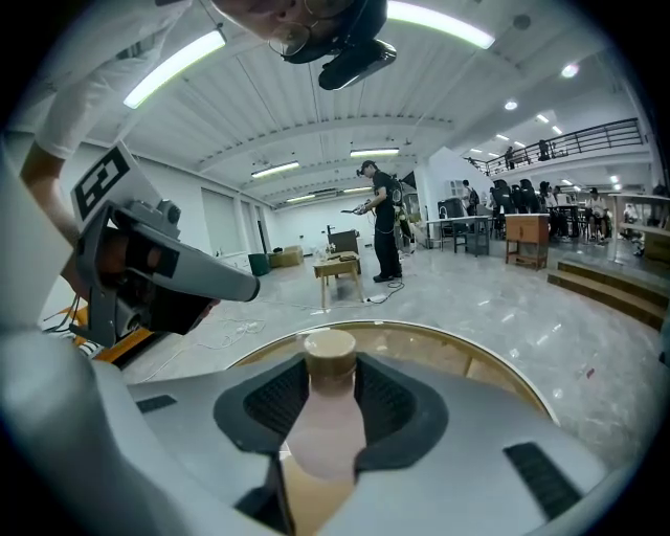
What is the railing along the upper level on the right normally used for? It keeps people from falling off the raised level.
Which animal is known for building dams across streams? The beaver
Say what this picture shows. A gripper is around a pinkish object with a gold-coloured top in a large, bright hall with people and tables in the background.
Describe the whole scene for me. This is a wide fisheye view of a large, bright indoor space with white walls, a shiny floor and long ceiling lights. In front, dark gripper jaws are around a pinkish object with a gold-coloured top, above a round surface, and another handheld device is visible on the left. Further back, a person in dark clothes stands near a small wooden table, and a group of people is gathered around tables on the right.
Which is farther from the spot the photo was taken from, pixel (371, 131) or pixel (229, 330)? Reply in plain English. Comparing pixel (371, 131) with pixel (229, 330), the object at greater depth is pixel (371, 131).
